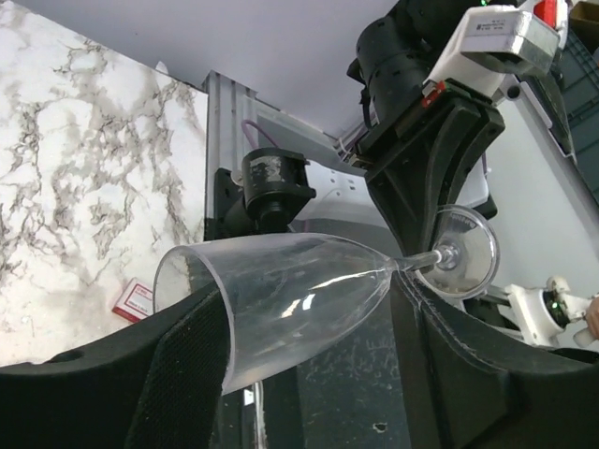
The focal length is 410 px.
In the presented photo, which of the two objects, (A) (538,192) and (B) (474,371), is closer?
(B) (474,371)

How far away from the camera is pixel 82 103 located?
0.53 metres

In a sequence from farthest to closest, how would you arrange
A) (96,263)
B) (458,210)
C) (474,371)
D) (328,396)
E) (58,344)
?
(328,396) > (96,263) > (58,344) > (458,210) > (474,371)

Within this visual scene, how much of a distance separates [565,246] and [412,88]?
217.7 centimetres

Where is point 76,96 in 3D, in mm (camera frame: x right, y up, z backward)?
(-276, 158, -527)

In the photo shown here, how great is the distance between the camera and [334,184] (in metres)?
0.50

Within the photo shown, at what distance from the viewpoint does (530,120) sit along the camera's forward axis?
229.3 centimetres

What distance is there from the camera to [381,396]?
1.900ft

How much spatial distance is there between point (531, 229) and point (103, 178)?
2.27 m

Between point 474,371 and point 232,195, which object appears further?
point 232,195

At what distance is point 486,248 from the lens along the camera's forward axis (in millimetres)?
264

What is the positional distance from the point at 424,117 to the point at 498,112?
0.188 ft

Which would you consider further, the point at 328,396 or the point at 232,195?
the point at 232,195

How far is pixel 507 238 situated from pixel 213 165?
2.13 metres

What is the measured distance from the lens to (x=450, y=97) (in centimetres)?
26.1

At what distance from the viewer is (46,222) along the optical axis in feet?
1.40

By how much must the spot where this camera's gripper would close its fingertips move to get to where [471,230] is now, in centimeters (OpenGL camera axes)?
(11.4, 1.6, -12.4)

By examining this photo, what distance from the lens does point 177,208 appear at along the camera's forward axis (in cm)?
53.3

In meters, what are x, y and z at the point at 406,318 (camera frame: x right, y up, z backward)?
(0.030, -0.027, -0.112)

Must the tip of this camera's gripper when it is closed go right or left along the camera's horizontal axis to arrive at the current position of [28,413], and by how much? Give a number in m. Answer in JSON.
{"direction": "left", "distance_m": 0.038}

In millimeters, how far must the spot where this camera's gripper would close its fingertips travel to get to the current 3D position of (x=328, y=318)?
15

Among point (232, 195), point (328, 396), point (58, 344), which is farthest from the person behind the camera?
point (232, 195)

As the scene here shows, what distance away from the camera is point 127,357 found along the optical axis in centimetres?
7.4

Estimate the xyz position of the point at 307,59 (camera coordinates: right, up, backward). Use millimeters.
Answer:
(15, 288, -710)

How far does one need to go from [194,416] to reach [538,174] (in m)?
2.54

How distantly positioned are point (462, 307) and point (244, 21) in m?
0.69

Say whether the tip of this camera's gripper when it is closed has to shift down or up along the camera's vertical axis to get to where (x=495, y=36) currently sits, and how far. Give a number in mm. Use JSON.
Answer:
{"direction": "up", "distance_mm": 129}
